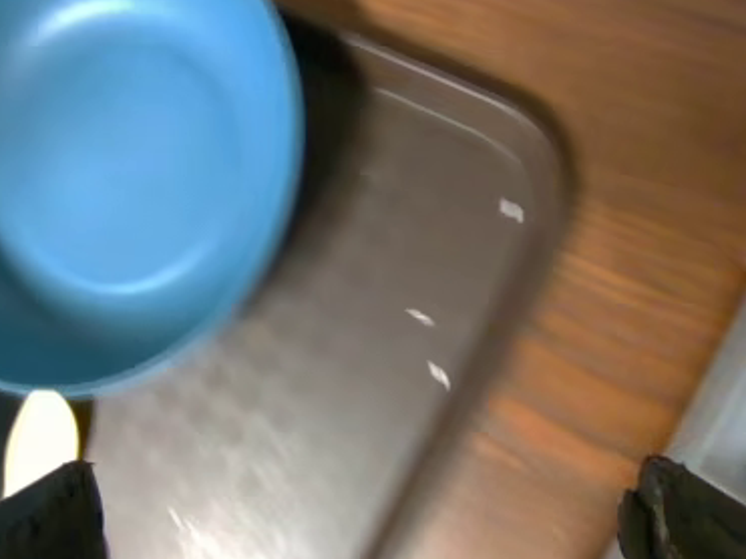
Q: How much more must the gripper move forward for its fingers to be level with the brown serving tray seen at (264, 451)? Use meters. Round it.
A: 0.16 meters
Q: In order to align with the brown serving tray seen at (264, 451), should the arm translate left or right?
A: Left
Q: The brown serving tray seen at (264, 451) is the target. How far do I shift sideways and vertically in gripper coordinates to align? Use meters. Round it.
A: 0.04 meters to the left, then 0.12 meters down
